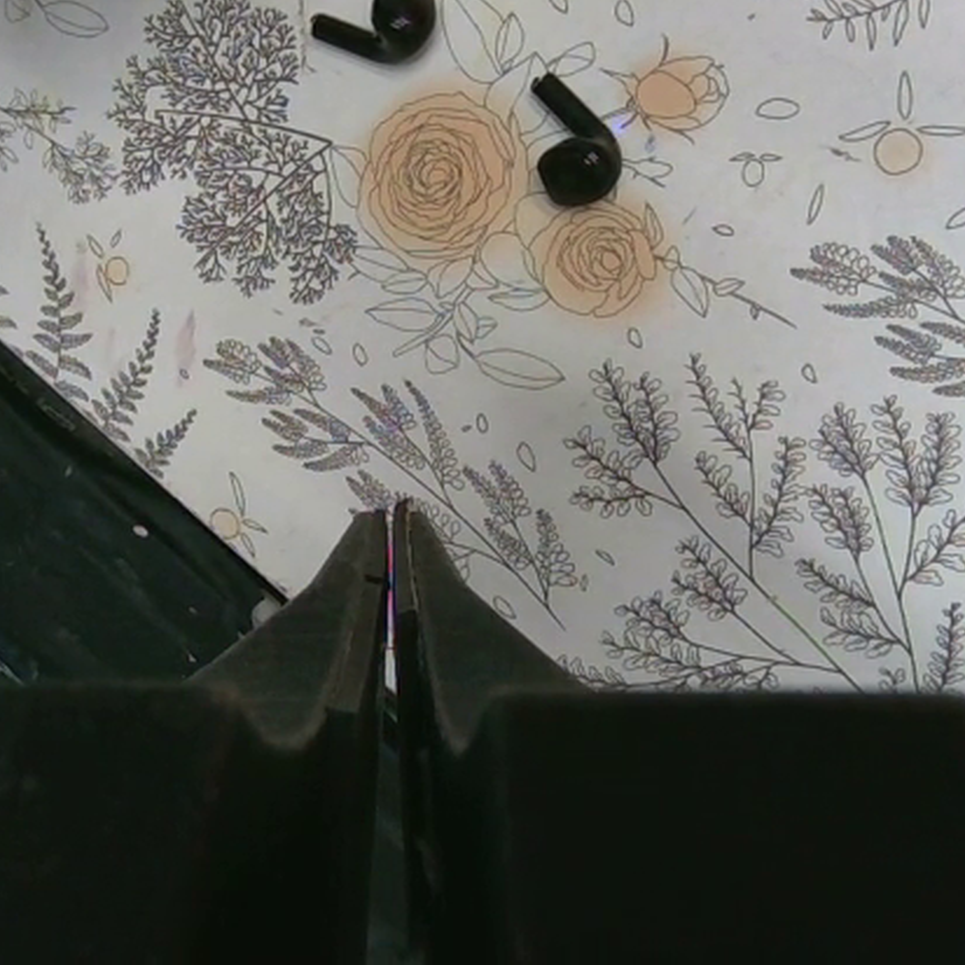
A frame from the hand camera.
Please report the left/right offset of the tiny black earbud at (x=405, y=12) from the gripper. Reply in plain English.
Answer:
Best guess: 0.1 in to the right.
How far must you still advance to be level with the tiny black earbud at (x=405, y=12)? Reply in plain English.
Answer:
I'd say 4.8 in.
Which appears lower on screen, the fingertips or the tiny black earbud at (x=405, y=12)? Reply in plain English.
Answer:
The fingertips are lower in the image.
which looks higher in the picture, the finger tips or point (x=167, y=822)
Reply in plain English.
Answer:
In the picture, the finger tips appear higher than point (x=167, y=822).
